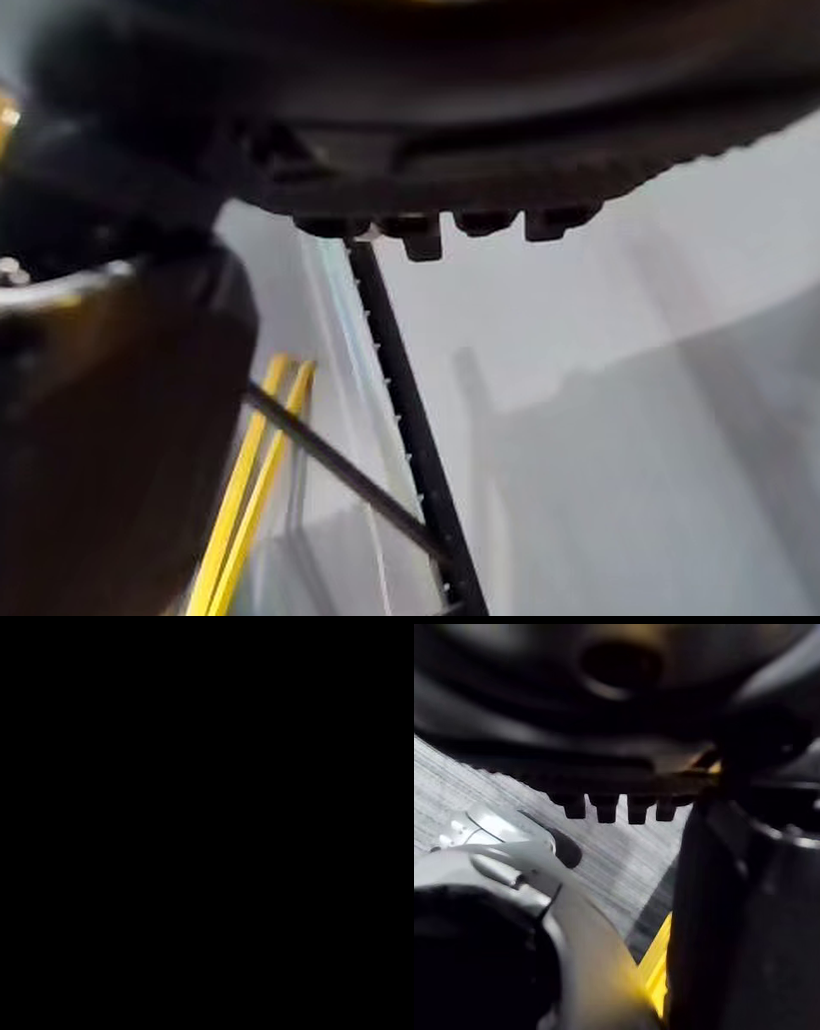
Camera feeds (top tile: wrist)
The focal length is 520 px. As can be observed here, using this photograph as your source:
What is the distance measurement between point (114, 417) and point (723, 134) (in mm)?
74

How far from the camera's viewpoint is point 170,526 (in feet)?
0.197

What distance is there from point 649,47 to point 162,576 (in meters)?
0.078

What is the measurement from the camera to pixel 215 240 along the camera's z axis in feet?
0.205

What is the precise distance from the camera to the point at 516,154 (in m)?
0.062

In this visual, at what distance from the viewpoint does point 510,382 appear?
0.867 metres

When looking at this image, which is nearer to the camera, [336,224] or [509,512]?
[336,224]

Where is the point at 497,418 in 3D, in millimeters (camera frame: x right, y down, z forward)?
(151, 191, 890)

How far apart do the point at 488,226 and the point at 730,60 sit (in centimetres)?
7.3

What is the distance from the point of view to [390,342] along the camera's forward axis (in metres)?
0.911

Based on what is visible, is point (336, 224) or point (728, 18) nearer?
point (728, 18)

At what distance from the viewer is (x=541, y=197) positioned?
0.244ft

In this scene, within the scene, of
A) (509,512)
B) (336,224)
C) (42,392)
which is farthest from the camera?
(509,512)

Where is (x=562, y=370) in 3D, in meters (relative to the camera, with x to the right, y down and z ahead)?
(0.238, 0.098, 0.812)

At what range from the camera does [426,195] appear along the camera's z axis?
7.0 cm

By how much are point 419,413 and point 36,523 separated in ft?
2.808

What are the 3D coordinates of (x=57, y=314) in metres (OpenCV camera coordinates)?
(-0.031, 0.001, 0.046)

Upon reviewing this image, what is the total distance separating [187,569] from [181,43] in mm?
61

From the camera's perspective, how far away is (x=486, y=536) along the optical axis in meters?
0.923

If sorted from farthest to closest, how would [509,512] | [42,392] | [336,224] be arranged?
[509,512], [336,224], [42,392]

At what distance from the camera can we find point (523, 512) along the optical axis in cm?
87.0
